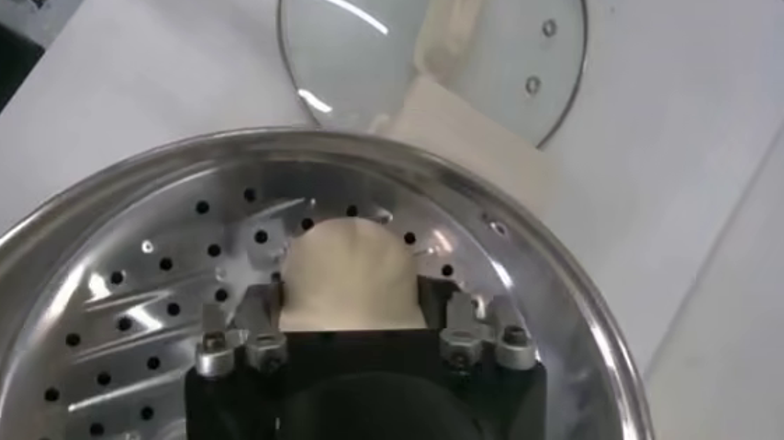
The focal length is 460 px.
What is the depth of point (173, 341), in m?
0.242
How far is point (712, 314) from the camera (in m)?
0.441
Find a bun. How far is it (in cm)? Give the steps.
Position in the image: (347, 271)
Endpoints: (282, 275), (417, 272)
Size in the image = sqrt((417 - 282)^2 + (275 - 272)^2) = 135 px
Physical size: about 6.7 cm
Depth = focal length * physical size / size in the image = 460 * 6.7 / 135 = 22.8 cm
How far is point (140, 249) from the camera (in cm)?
22.8
